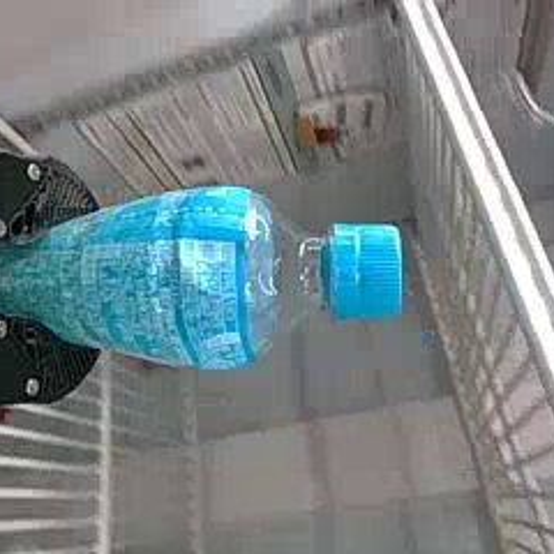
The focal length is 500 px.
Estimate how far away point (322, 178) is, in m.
0.47
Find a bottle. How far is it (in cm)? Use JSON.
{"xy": [167, 280], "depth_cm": 12.0}
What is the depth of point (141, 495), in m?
0.47
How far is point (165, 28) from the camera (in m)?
0.32
